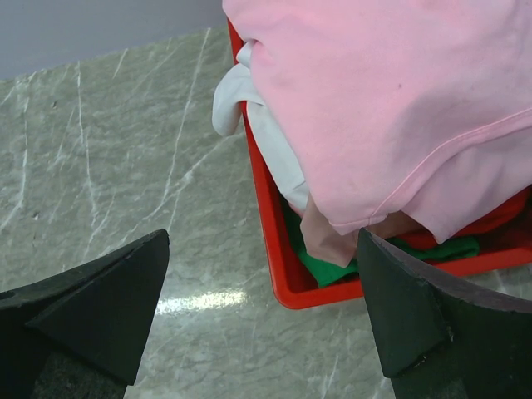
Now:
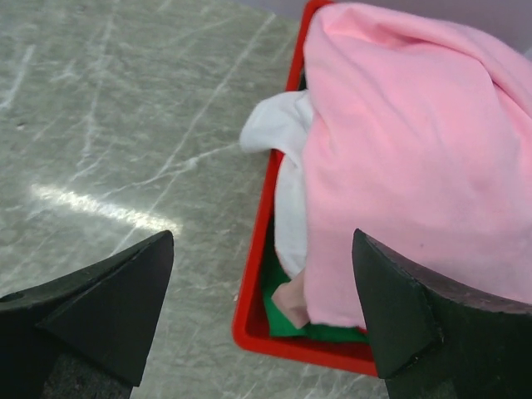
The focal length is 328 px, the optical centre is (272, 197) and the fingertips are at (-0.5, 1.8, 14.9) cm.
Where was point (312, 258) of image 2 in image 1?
[305, 168]
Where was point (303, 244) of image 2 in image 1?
[298, 168]
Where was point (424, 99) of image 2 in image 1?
out of view
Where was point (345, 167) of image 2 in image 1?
[289, 60]
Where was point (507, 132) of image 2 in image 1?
out of view
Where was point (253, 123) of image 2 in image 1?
[217, 104]
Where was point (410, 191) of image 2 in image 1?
[359, 42]
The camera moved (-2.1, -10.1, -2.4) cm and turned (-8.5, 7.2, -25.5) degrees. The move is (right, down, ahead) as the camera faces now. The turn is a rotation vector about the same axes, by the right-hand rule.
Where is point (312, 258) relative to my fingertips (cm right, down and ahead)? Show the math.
Match in image 1: (305, 168)
Lens distortion: small
With the camera's turn undone = (305, 168) rotated by (8.5, -7.2, 25.5) degrees = (285, 128)
Shift in y = 128 - 258 = -130 px
Pixels from centre = 128 - 197 = -69 px
Depth = (focal length * move down - pixels from centre * move ahead) / shift = (328 * (-10.1) - (-69) * (-2.4)) / (-130) = (-3312.8 - 165.6) / (-130) = -3478.4 / (-130) = 26.8 cm
Right of the camera = (x - centre x) * depth / focal length = (312 - 272) * 26.8 / 328 = 3.3 cm
Down from the camera = (y - centre y) * depth / focal length = (258 - 197) * 26.8 / 328 = 5.0 cm
From the fingertips = (right, down, depth) - fingertips = (3.3, 5.0, 26.8) - (-0.5, 1.8, 14.9) = (3.8, 3.2, 11.9) cm
Between the fingers? no
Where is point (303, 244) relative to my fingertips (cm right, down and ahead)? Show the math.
Match in image 1: (298, 168)
Lens distortion: small
With the camera's turn undone = (298, 168) rotated by (8.5, -7.2, 25.5) degrees = (279, 125)
Shift in y = 125 - 244 = -119 px
Pixels from centre = 125 - 197 = -72 px
Depth = (focal length * move down - pixels from centre * move ahead) / shift = (328 * (-10.1) - (-72) * (-2.4)) / (-119) = (-3312.8 - 172.8) / (-119) = -3485.6 / (-119) = 29.3 cm
Right of the camera = (x - centre x) * depth / focal length = (303 - 272) * 29.3 / 328 = 2.8 cm
Down from the camera = (y - centre y) * depth / focal length = (244 - 197) * 29.3 / 328 = 4.2 cm
From the fingertips = (right, down, depth) - fingertips = (2.8, 4.2, 29.3) - (-0.5, 1.8, 14.9) = (3.3, 2.4, 14.4) cm
Between the fingers? no
